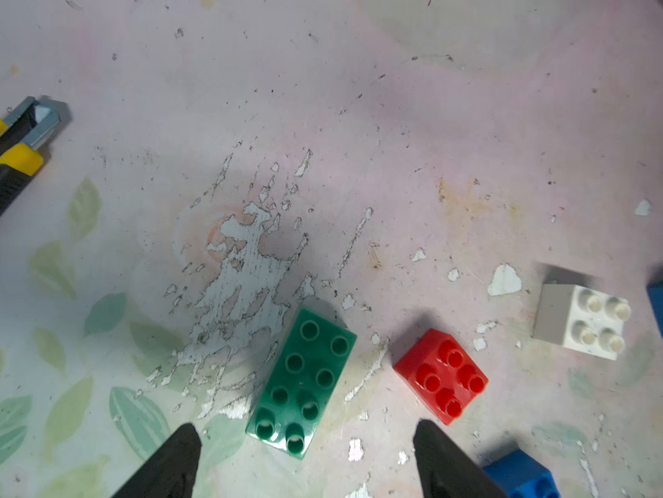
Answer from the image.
Prompt: What's the camera depth reading for the loose blue brick near (519, 476)?
A: 25.0 cm
B: 15.1 cm
Response: B

Prompt: Check whether the white brick near (579, 321) lies at a greater depth than the long green lego brick near (301, 382).
A: Yes
B: No
Response: A

Prompt: Taking depth into account, what's the distance between the white brick near (579, 321) and the red brick near (440, 375)?
A: 8.0 cm
B: 16.5 cm
Response: A

Prompt: what depth is the red brick near (440, 375) at
A: 1.6 cm
B: 3.3 cm
C: 6.9 cm
D: 14.3 cm
Response: D

Prompt: Of the point at (620, 310) and the point at (174, 477), which is a longer way from the camera?
A: the point at (174, 477)
B: the point at (620, 310)
Response: B

Prompt: Estimate depth: the point at (187, 308).
A: 14.3 cm
B: 6.5 cm
C: 9.6 cm
Response: A

Prompt: which one is more distant the point at (283, 197) or the point at (637, 336)
A: the point at (637, 336)
B: the point at (283, 197)
Response: A

